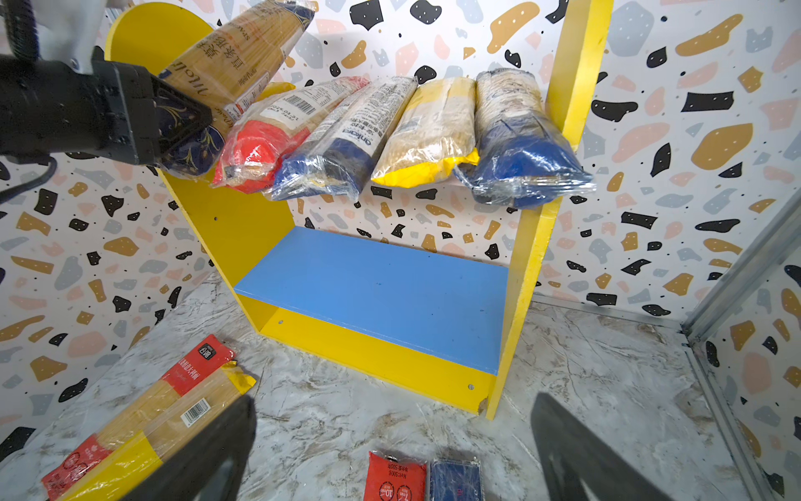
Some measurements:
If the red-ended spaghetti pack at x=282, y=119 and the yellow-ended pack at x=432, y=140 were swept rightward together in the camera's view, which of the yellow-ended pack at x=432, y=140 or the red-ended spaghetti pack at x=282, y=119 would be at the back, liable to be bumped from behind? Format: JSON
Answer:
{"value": "the red-ended spaghetti pack"}
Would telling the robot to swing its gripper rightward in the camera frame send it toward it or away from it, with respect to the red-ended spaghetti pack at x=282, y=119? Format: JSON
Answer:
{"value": "away from it"}
